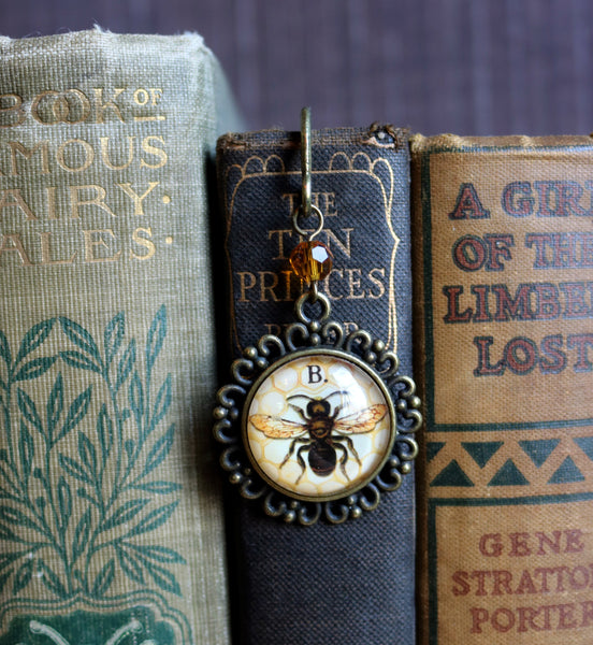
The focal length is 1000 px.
[request] How far is the glass cabochon pendant from me, looking through this camera, in centimeters?
[reply] About 13.8cm
[request] Guess how far the amber crystal bead is from the lens. Measure in centimeters.
[reply] About 13.7cm
[request] What's the distance from my viewpoint to the spot at pixel (528, 190), in centimeters?
[reply] About 14.6cm
[request] What's the distance to the ornate brass bezel from the camera position, in centimeters?
[reply] About 14.0cm
[request] For the log: distance between the ornate brass bezel located at (306, 345) and the spot at pixel (13, 345), in centimeters?
[reply] About 4.2cm
[request] Need depth of the spot at pixel (544, 474) from the camera. Measure in centimeters.
[reply] About 14.8cm
